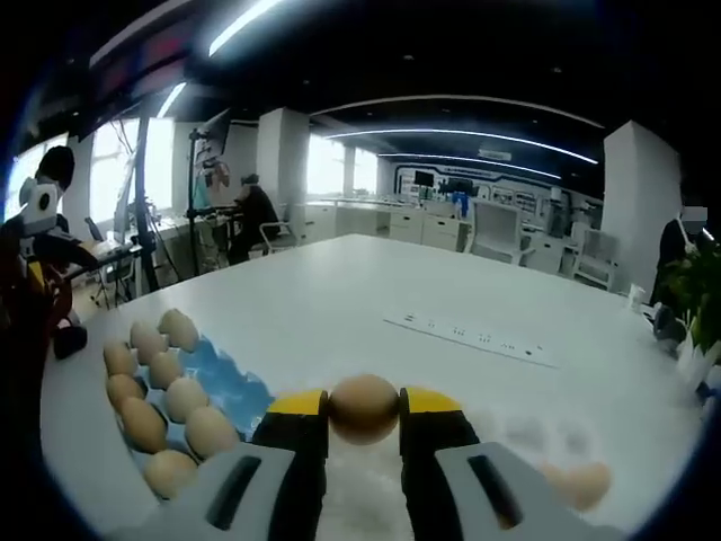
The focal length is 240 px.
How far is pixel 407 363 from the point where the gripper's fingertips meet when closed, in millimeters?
156

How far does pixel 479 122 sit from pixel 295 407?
16.221ft

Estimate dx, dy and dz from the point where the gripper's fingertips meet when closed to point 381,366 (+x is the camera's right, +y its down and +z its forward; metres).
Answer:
(0.009, 0.048, 0.136)

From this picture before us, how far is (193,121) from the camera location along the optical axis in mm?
2843

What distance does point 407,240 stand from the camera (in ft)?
8.59

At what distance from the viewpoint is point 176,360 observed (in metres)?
0.16

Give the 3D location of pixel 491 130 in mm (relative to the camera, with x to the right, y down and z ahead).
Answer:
(2524, -2931, 3512)

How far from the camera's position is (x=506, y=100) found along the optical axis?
230.1cm

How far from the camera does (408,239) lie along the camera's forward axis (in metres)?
2.61

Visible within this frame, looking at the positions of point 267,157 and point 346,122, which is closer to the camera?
point 267,157

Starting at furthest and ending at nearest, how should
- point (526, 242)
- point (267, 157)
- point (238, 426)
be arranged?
1. point (267, 157)
2. point (526, 242)
3. point (238, 426)

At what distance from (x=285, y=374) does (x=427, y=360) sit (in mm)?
170

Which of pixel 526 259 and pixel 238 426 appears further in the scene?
pixel 526 259

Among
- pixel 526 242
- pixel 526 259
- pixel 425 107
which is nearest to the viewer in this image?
pixel 526 259

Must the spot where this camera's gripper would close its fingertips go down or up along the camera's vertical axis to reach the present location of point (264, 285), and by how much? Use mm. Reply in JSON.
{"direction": "up", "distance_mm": 40}

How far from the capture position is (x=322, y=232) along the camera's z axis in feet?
10.66

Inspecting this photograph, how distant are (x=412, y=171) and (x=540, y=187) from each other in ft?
12.89

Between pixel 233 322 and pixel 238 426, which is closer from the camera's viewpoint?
pixel 238 426

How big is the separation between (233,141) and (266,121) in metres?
0.80

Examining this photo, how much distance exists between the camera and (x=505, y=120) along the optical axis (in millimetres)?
2964

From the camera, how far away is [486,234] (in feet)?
5.56

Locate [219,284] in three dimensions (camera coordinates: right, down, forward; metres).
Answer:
(-0.320, 0.013, 0.457)

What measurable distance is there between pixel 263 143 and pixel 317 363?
4.63m

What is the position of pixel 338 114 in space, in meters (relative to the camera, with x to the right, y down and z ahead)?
(-0.506, -3.287, 3.916)

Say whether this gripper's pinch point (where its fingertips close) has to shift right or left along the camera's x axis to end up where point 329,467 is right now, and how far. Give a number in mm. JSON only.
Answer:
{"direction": "left", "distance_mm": 34}

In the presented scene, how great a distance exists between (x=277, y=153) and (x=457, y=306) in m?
4.17

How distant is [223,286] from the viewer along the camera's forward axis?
44.5 centimetres
